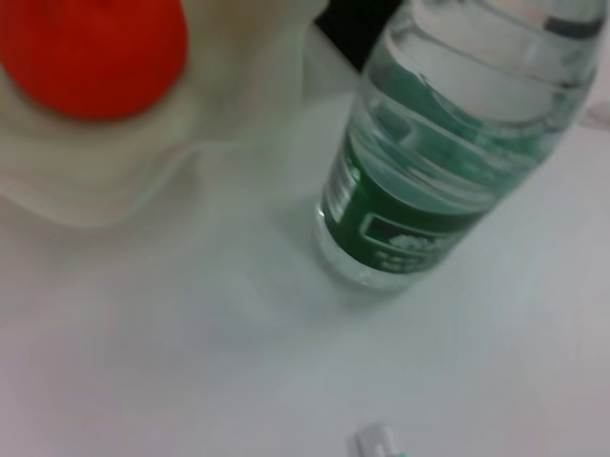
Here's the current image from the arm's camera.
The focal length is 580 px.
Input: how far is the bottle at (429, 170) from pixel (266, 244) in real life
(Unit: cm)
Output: around 10.8 centimeters
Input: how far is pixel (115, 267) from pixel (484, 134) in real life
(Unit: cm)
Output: around 16.1 centimeters
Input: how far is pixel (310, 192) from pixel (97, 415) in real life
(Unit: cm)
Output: around 12.9 centimeters
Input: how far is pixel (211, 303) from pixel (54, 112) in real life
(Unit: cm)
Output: around 11.4 centimeters
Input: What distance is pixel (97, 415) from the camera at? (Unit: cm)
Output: around 22.0 centimeters
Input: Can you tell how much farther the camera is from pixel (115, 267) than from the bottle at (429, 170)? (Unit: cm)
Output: around 8.0 centimeters
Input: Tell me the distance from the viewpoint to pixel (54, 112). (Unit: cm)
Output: around 26.6 centimeters
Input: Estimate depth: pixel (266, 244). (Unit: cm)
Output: around 25.7 centimeters
